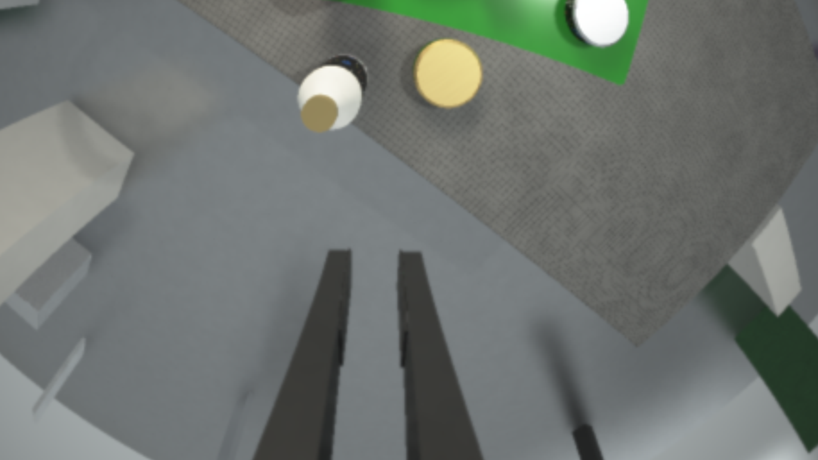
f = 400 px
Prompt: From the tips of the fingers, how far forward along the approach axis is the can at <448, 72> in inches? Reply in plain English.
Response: Approximately 14 inches.

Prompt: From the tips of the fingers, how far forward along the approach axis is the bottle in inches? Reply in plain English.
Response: Approximately 9 inches.

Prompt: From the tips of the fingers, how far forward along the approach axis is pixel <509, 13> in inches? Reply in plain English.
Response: Approximately 16 inches.

